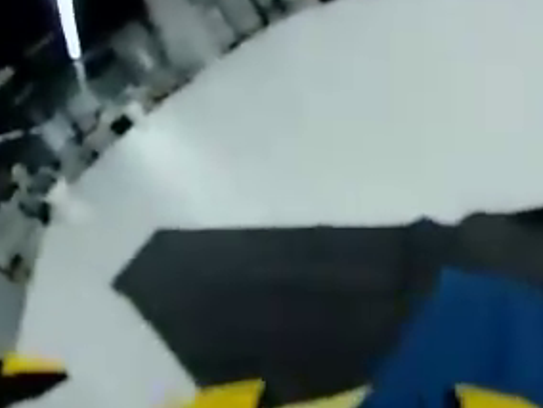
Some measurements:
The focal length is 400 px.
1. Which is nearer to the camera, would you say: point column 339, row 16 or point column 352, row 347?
Point column 352, row 347
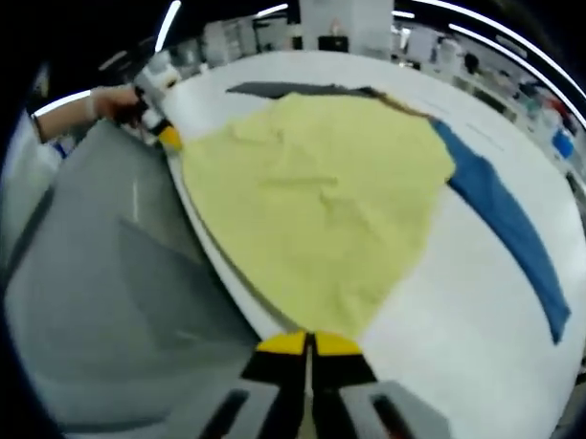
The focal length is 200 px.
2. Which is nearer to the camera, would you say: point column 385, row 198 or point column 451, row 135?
Point column 385, row 198
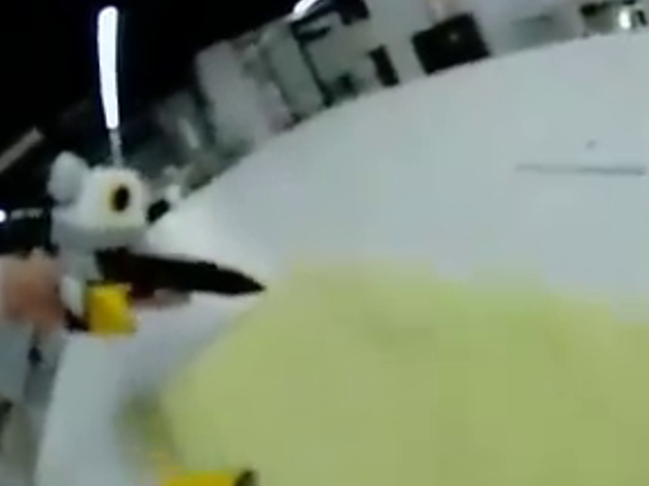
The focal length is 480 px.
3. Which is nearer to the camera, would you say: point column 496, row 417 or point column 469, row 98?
Point column 496, row 417
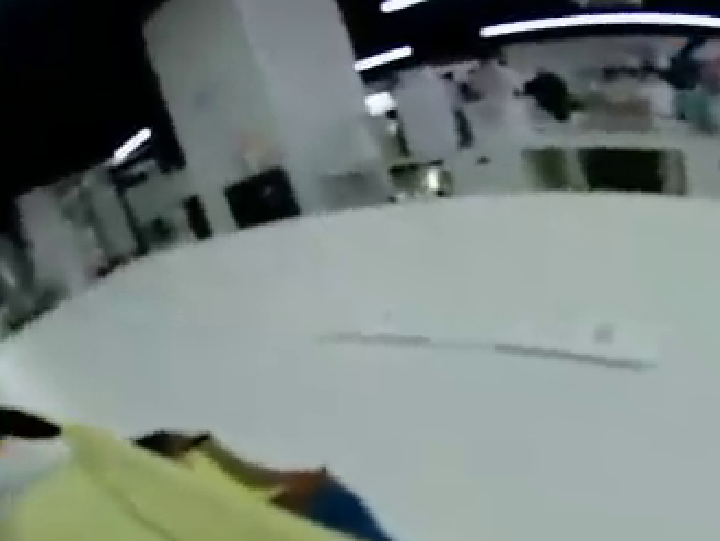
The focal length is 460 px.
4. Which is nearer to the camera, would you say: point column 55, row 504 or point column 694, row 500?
Point column 694, row 500
